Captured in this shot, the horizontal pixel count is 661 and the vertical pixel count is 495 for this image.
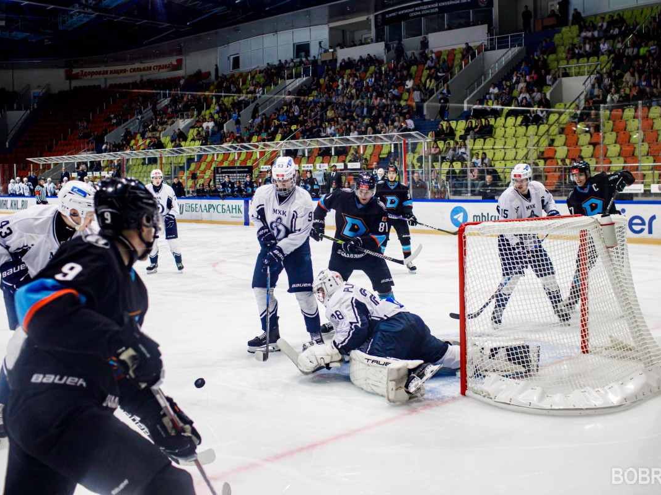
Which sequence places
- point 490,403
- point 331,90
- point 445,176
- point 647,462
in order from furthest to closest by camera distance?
1. point 331,90
2. point 445,176
3. point 490,403
4. point 647,462

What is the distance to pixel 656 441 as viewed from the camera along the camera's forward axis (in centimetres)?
293

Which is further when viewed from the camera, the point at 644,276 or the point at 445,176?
the point at 445,176

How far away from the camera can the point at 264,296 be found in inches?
189

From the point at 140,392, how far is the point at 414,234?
38.3 ft

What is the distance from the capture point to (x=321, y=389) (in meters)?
3.81

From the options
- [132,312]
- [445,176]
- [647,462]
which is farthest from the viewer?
[445,176]

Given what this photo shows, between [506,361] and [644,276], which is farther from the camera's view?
[644,276]

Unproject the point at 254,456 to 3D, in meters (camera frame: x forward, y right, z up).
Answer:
(2.86, -0.32, -0.89)

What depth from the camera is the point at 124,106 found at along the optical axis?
30.1m

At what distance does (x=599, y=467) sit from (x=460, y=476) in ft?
1.90

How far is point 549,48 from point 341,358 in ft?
51.8

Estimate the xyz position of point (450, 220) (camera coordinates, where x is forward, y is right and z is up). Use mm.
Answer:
(12944, 2322, 521)

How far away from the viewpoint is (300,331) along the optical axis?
211 inches

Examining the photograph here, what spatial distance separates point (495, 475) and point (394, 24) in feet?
69.1

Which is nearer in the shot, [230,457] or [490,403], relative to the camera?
[230,457]

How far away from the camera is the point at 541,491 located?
2.49m

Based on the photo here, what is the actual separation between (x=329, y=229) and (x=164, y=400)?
43.0ft

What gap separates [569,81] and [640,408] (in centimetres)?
1430

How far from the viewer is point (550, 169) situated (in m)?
11.8

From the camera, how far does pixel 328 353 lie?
3.88 meters

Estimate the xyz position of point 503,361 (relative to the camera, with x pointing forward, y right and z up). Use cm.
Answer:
(376, 97, -64)

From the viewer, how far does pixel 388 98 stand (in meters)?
19.0
